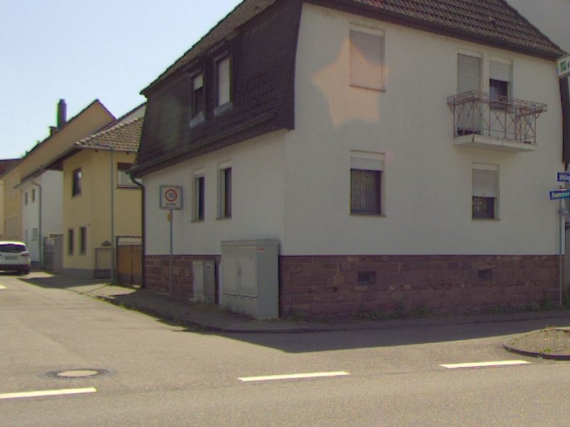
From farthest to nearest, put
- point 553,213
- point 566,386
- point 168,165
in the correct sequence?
point 168,165
point 553,213
point 566,386

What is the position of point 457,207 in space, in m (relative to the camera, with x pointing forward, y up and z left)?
(17.00, 0.17, -4.43)

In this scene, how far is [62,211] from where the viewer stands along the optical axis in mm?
36508

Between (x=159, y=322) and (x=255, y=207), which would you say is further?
(x=255, y=207)

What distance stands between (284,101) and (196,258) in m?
5.30

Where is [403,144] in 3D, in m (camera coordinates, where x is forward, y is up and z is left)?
(16.35, 1.63, -2.90)

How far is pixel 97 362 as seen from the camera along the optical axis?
30.0ft

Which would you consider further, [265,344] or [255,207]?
[255,207]

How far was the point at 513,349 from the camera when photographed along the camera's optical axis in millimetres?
10150

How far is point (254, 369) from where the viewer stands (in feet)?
27.7

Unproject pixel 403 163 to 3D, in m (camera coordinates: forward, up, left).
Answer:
(16.32, 1.18, -2.89)

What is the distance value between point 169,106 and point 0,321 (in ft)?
32.0

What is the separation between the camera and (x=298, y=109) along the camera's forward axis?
49.5 feet

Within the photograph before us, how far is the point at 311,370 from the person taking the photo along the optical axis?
27.4 feet

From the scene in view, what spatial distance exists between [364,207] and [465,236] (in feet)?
10.2

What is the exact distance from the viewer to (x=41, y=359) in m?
9.22

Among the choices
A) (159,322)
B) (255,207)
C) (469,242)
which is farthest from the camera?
(469,242)

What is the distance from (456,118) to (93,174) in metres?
19.3

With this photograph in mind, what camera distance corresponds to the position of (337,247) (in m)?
15.4

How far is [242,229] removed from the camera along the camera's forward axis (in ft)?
54.5

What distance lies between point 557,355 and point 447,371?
244cm

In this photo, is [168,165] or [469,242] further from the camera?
[168,165]

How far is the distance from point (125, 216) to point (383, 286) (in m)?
18.7
